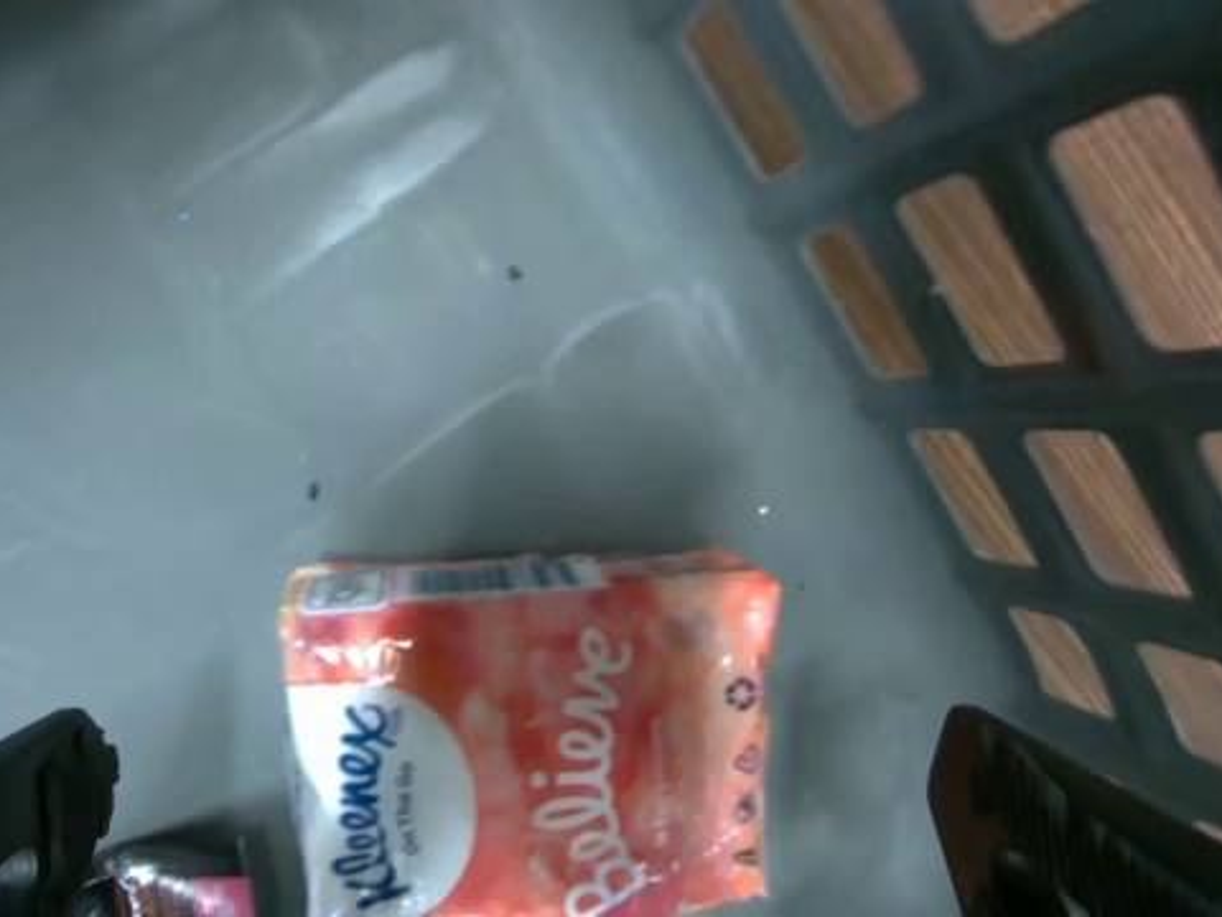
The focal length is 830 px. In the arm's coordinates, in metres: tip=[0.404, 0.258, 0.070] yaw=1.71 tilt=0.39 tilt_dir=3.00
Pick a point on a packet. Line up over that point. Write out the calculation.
Packet: at (528, 699)
Going straight down, the gripper lands at: (497, 689)
Offset right in the image ≈ 0.005 m
Offset up in the image ≈ -0.002 m
Image right, in the arm's axes = (cos(yaw), sin(yaw)) = (cos(1.71), sin(1.71)) = (-0.139, 0.990)
Image up, in the arm's axes = (-sin(yaw), cos(yaw)) = (-0.990, -0.139)
Move = offset right × image right + offset up × image up = 0.005 × (-0.139, 0.990) + (-0.002) × (-0.990, -0.139) = (0.001, 0.005) m
New position = tip + move = (0.404, 0.258) + (0.001, 0.005) = (0.405, 0.263) m
Distance to move = √(0.001² + 0.005²) = 0.005 m
Lined up before the move (within 0.02 m)? 0.005 < 0.02, so yes
